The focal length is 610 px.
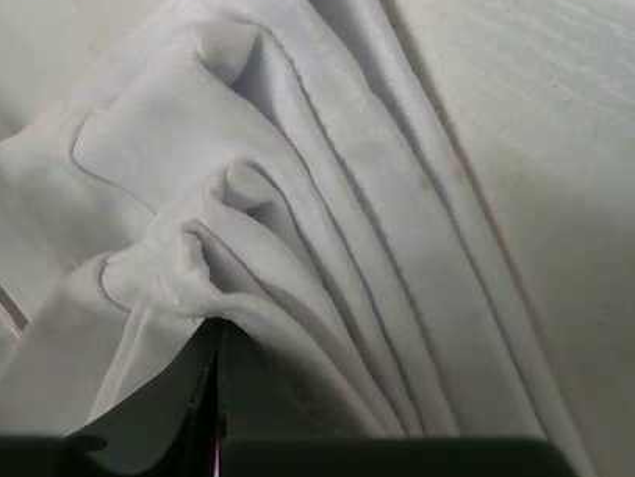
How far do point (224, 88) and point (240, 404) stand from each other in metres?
0.055

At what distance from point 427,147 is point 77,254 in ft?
0.561

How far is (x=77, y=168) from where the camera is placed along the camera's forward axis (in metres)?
0.162

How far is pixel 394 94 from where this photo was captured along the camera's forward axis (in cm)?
9.3

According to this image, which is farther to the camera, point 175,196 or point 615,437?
point 175,196

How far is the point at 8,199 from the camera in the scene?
0.297 meters

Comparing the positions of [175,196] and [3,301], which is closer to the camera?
[175,196]

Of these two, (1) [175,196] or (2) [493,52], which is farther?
(1) [175,196]

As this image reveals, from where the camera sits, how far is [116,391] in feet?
0.470

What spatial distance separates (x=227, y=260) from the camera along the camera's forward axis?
0.398 feet

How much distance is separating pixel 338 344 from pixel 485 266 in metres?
0.035

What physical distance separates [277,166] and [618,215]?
5.6cm

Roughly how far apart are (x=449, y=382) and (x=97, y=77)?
110 mm

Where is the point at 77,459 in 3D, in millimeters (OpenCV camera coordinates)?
(-14, 13, 35)

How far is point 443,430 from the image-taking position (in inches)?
4.67

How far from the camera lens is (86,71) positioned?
0.543 feet

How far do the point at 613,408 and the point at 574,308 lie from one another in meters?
0.017

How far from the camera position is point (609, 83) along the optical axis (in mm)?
74

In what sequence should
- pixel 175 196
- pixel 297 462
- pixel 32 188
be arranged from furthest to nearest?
pixel 32 188, pixel 175 196, pixel 297 462

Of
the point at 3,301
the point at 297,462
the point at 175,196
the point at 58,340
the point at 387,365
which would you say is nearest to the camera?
the point at 297,462

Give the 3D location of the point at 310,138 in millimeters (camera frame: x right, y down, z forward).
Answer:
(-1, -17, 106)

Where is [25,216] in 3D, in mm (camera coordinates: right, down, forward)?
(-144, -11, 289)

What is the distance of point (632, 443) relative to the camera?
9.6 cm
